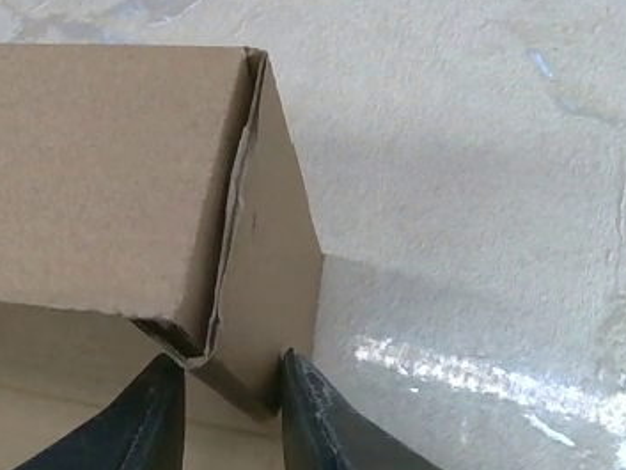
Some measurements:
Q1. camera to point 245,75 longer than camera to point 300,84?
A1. Nope.

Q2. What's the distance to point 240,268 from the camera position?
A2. Around 110 mm.

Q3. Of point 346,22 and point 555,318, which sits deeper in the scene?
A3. Point 346,22.

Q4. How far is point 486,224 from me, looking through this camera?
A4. Around 192 mm.

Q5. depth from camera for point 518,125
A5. Around 199 mm.

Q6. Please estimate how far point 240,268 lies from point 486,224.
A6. Around 100 mm.

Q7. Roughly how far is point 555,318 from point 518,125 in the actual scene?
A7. Around 54 mm.

